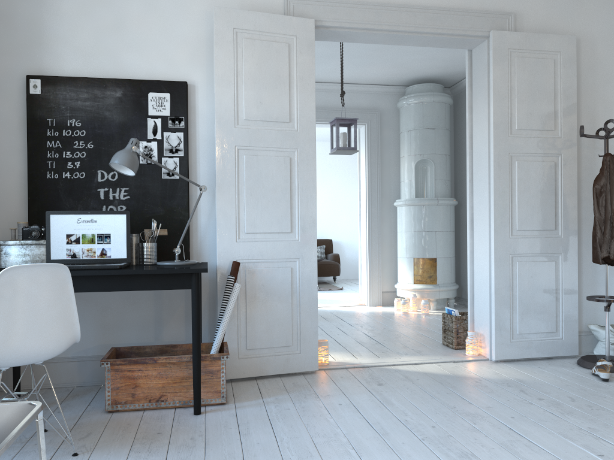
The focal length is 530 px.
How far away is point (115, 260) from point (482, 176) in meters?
2.61

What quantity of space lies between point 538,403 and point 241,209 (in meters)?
2.04

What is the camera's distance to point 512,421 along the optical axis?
260cm

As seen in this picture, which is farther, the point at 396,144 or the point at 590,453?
the point at 396,144

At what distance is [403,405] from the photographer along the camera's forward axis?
2863mm

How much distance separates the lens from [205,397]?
9.43ft

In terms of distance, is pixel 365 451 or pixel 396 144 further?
pixel 396 144

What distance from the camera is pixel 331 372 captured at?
3.55 m

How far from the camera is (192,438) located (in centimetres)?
242

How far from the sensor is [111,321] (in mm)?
3358

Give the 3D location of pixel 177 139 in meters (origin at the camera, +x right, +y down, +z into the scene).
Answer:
(-0.82, -0.63, 3.37)

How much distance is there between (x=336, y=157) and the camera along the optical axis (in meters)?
10.8

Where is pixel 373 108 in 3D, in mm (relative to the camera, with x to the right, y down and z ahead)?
(858, -1683, 6821)

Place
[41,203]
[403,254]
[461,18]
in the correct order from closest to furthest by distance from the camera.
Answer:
[41,203], [461,18], [403,254]

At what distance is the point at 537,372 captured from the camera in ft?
11.4

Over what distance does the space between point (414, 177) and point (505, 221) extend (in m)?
2.74

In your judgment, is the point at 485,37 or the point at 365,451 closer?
the point at 365,451

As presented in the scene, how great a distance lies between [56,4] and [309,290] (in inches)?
94.0

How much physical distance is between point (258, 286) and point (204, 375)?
72cm

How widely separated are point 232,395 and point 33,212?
5.35 feet

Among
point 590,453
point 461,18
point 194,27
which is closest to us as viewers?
point 590,453

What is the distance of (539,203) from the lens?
12.5 feet

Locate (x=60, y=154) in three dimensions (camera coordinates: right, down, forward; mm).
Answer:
(-1501, -522, 3242)
